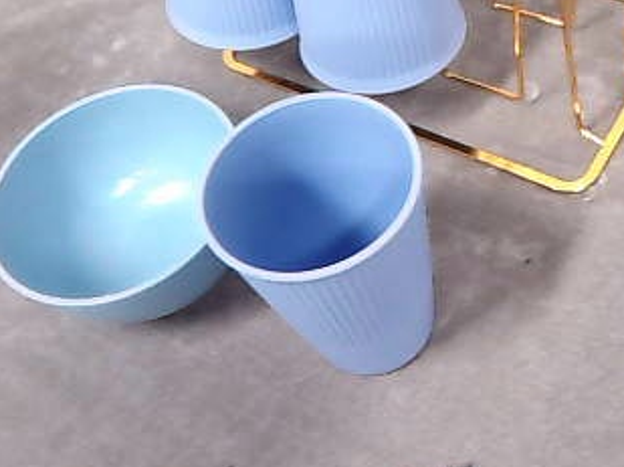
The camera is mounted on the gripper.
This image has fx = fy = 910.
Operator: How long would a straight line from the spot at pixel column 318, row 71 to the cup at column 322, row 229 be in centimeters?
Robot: 9.1 centimeters
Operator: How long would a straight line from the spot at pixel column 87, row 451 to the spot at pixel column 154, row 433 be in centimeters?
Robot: 3.1 centimeters
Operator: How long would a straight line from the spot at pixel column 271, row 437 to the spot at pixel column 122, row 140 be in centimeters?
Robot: 16.8 centimeters
